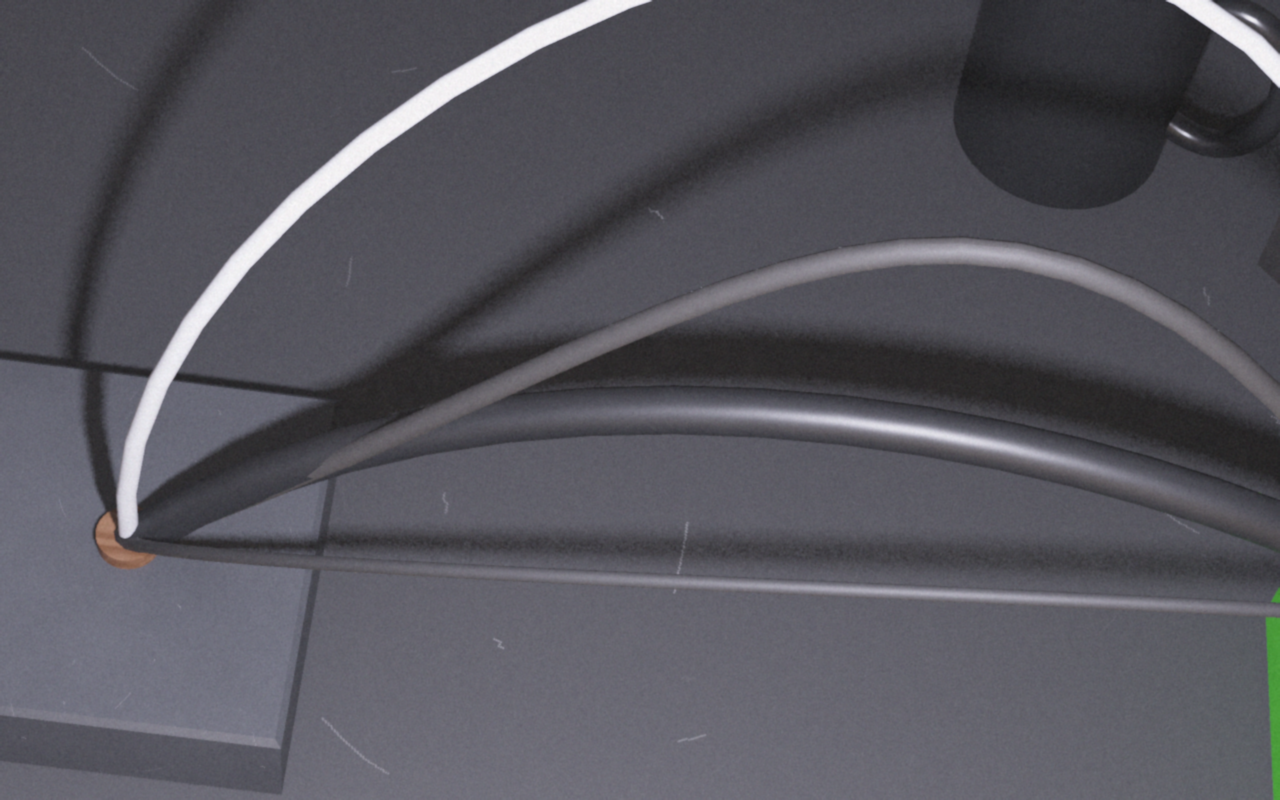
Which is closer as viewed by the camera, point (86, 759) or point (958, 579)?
point (86, 759)

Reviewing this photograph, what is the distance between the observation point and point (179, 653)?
849 mm

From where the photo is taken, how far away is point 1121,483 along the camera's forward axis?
2.495ft

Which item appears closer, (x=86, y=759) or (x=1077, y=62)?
(x=86, y=759)

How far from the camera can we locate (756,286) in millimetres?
704

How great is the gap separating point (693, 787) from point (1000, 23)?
0.282m

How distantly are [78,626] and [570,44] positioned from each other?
30.5cm

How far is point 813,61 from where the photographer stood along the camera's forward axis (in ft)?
3.430

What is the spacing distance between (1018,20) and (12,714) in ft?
1.300

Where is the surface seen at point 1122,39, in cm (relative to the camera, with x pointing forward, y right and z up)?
(94.4, 15.7, 11.7)

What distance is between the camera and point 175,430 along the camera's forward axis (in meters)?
0.892

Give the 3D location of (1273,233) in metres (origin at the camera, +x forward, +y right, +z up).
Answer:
(0.997, 0.218, 0.057)

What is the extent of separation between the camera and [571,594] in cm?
91.2

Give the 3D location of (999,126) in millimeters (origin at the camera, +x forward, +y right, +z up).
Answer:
(1000, 124, 94)

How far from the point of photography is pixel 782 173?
1015 millimetres

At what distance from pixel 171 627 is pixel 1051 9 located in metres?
0.347

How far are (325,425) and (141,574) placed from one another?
0.250 ft

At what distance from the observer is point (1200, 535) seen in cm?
94.7

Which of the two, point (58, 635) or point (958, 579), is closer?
point (58, 635)

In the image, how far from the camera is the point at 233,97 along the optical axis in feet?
3.316

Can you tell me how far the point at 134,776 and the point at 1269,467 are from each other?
385 mm
